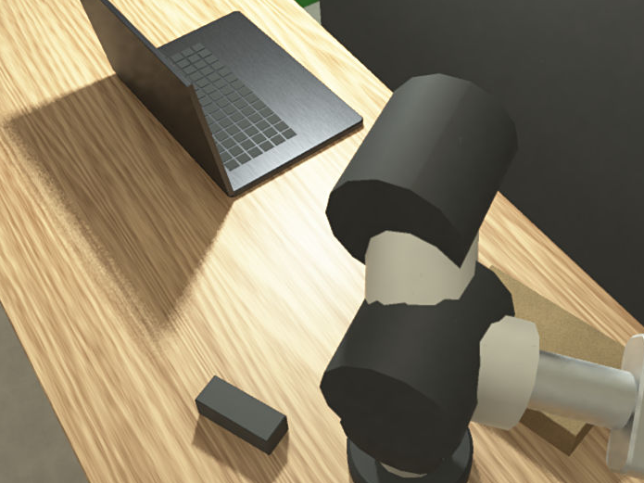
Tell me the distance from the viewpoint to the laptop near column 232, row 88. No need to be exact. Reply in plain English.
The distance from the camera to the laptop near column 232, row 88 is 52 inches.

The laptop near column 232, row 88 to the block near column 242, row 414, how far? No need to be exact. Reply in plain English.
The vector from the laptop near column 232, row 88 to the block near column 242, row 414 has a length of 22 inches.

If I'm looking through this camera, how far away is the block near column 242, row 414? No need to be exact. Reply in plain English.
Along the camera's viewing axis, the block near column 242, row 414 is 38 inches out.

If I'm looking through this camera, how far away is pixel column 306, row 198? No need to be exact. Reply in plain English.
The distance between the lens and pixel column 306, row 198 is 47 inches.

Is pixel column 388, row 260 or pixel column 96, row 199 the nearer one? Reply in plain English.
Between pixel column 388, row 260 and pixel column 96, row 199, the one closer to the camera is pixel column 388, row 260.

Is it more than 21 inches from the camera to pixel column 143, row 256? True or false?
true

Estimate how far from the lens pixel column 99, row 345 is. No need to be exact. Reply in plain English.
Pixel column 99, row 345 has a depth from the camera of 42 inches.

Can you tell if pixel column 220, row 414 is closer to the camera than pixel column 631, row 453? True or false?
false

